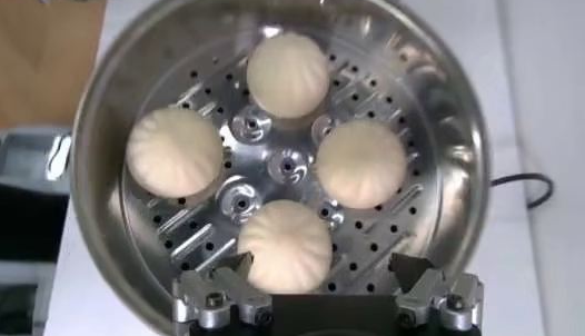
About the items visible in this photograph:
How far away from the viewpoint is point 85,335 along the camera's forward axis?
41.6 cm

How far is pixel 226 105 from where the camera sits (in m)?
0.344

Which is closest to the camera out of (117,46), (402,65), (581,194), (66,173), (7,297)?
(117,46)

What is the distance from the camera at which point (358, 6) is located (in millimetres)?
312

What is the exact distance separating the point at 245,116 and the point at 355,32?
0.428ft

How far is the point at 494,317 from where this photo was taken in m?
0.435

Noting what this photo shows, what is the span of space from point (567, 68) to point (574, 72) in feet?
0.050

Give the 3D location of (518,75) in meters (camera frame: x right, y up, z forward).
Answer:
(0.336, 0.138, 0.527)

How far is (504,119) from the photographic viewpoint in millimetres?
517

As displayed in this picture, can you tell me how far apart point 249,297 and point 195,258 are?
0.168 m

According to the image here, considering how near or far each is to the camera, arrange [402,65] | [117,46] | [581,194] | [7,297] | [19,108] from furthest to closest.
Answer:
1. [19,108]
2. [7,297]
3. [581,194]
4. [402,65]
5. [117,46]

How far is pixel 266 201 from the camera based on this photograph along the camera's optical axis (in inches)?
12.52

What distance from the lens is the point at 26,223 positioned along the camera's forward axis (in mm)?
819

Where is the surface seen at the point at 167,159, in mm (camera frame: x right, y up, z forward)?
(-96, 6, 282)

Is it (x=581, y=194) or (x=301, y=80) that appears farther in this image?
(x=581, y=194)

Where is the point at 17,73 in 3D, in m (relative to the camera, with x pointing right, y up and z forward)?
(-0.969, 0.330, 1.313)

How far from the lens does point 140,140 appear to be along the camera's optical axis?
11.23 inches

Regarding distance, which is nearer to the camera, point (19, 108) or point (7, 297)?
point (7, 297)

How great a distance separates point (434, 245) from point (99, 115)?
0.276m

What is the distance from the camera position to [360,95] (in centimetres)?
34.8

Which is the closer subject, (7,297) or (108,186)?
(108,186)

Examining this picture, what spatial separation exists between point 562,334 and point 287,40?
1.540 ft

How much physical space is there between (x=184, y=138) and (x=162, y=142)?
0.63 inches
